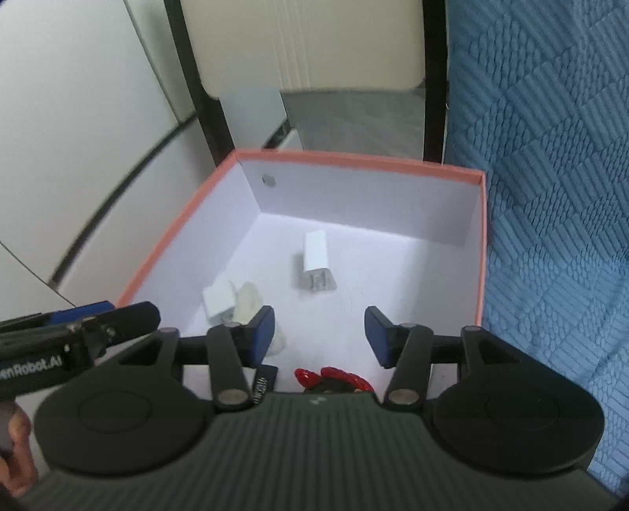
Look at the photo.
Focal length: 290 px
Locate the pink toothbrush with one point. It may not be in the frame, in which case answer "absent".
absent
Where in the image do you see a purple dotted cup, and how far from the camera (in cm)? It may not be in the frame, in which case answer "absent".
absent
Find a white charger plug and give the pixel. It may not be in the frame, in which case answer "absent".
x=316, y=267
The blue knitted blanket at x=550, y=196 is how far from the camera? It may not be in the frame, in which case answer "absent".
25.9 centimetres
